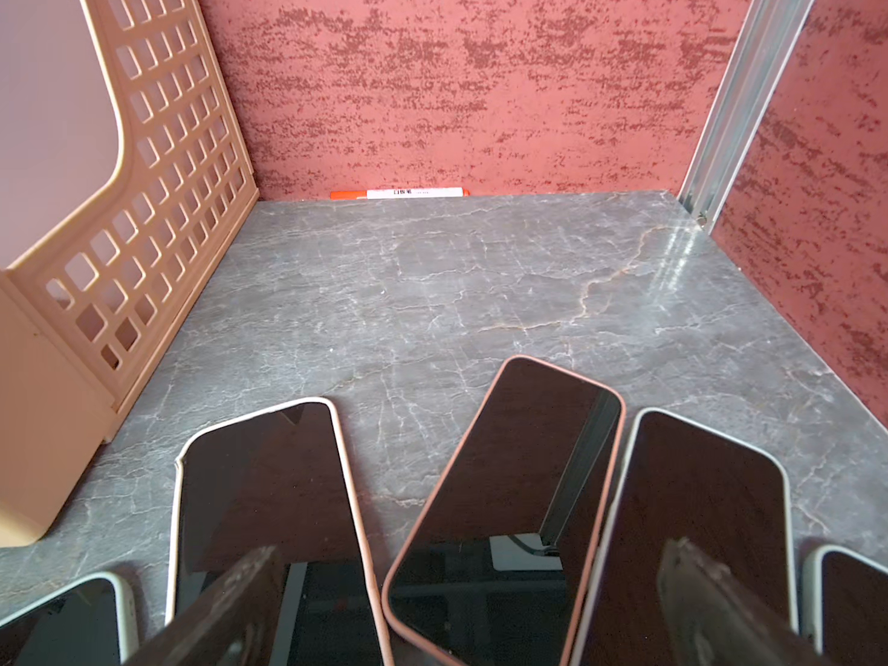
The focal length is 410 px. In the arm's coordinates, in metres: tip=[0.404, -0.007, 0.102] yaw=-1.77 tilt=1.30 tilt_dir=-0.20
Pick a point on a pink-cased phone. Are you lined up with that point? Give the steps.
Pink-cased phone: at (508, 518)
Going straight down, the gripper lands at: (469, 661)
Gap right in the image: about 0.017 m
Gap up in the image: about 0.049 m
Image right, in the arm's axes = (cos(yaw), sin(yaw)) = (cos(-1.77), sin(-1.77)) = (-0.198, -0.980)
Image up, in the arm's axes = (-sin(yaw), cos(yaw)) = (0.980, -0.198)
Move = gap right * image right + gap up * image up = 0.017 * (-0.198, -0.980) + 0.049 * (0.980, -0.198) = (0.045, -0.026) m
Goal = tip + move = (0.404, -0.007) + (0.045, -0.026) = (0.449, -0.033) m
Length of the move = sqrt(0.045^2 + (-0.026)^2) = 0.052 m
Lined up (within 0.02 m)? 0.052 >= 0.02, so no
